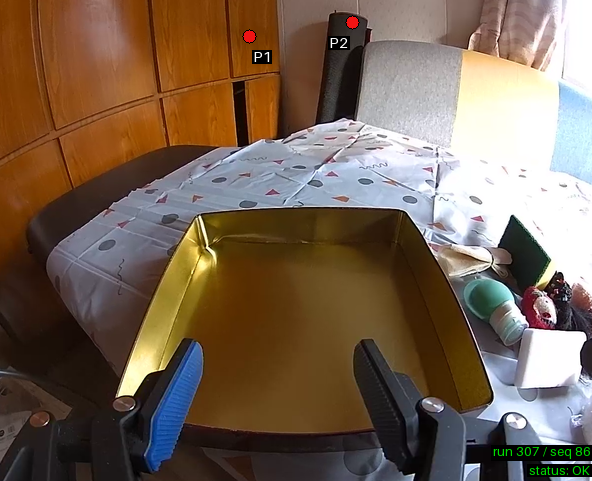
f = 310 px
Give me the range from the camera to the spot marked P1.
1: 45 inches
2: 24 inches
1
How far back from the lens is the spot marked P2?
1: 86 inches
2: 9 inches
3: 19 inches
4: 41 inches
4
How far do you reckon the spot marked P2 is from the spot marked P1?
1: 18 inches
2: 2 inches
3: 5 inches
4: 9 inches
1
